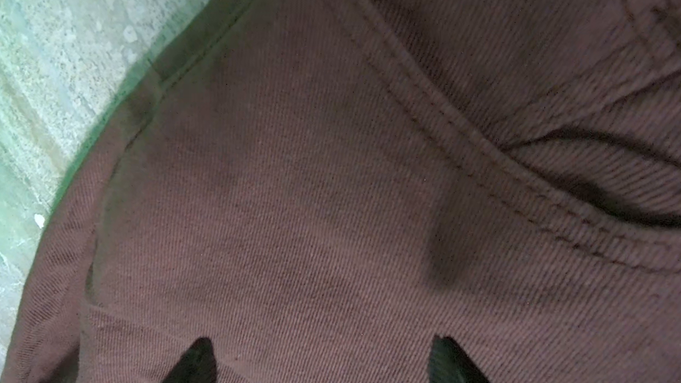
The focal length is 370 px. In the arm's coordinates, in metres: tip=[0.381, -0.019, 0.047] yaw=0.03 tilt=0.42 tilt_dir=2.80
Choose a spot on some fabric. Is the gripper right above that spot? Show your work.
Fabric: at (484, 121)
Where the gripper would land: (354, 279)
Offset right in the picture ≈ 0.034 m
Offset up in the picture ≈ 0.053 m
Picture right, in the arm's axes = (cos(yaw), sin(yaw)) = (cos(0.03), sin(0.03)) = (1.000, 0.030)
Picture up, in the arm's axes = (-sin(yaw), cos(yaw)) = (-0.030, 1.000)
Move = offset right × picture right + offset up × picture up = 0.034 × (1.000, 0.030) + 0.053 × (-0.030, 1.000) = (0.032, 0.054) m
Goal = tip + move = (0.381, -0.019) + (0.032, 0.054) = (0.413, 0.035) m
Length of the move = √(0.032² + 0.054²) = 0.063 m
Lined up (within 0.02 m)? 0.063 ≥ 0.02, so no
